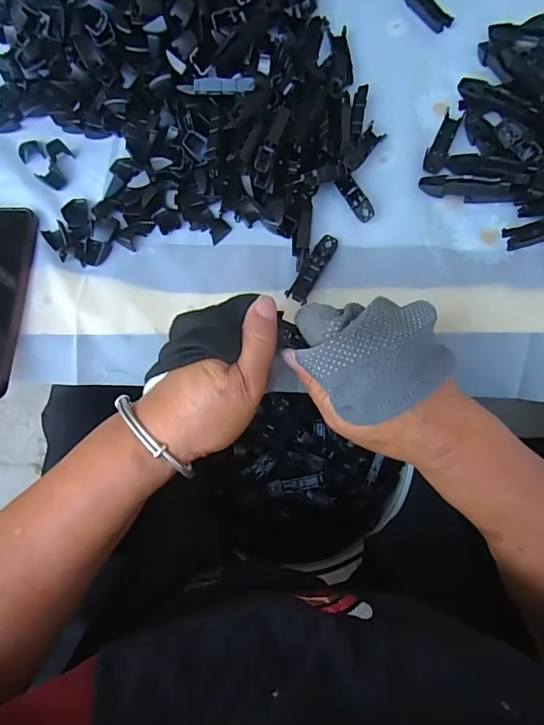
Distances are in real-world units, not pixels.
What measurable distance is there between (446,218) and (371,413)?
220 millimetres

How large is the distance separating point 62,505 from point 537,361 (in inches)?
13.77

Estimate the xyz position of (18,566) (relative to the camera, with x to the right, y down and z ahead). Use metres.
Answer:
(-0.132, 0.106, 0.234)

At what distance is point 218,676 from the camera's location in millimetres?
198

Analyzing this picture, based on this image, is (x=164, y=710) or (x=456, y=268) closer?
(x=164, y=710)

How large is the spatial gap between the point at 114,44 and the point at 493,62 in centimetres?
33.5

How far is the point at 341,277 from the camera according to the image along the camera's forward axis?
368 millimetres

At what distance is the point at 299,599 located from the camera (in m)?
0.241

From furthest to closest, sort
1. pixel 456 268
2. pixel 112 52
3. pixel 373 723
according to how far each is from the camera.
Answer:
pixel 112 52
pixel 456 268
pixel 373 723

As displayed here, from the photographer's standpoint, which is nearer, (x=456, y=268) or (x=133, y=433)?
(x=133, y=433)

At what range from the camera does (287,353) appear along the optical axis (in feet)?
0.900

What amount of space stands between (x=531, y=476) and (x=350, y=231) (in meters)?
0.228

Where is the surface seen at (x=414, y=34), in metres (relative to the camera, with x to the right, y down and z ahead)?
(0.137, -0.313, 0.445)

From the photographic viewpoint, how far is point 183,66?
0.410 meters

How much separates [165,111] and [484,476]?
1.298ft

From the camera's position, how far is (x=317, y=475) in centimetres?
49.4

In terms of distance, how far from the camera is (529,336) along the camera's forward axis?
345 millimetres

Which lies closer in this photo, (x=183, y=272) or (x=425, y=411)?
(x=425, y=411)

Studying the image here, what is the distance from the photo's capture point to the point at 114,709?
18.6 centimetres

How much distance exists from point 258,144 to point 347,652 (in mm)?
357

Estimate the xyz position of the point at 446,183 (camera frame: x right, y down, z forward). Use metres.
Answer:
(0.144, -0.147, 0.377)

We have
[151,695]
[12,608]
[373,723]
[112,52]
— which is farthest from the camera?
[112,52]

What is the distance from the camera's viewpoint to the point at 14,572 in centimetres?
23.3
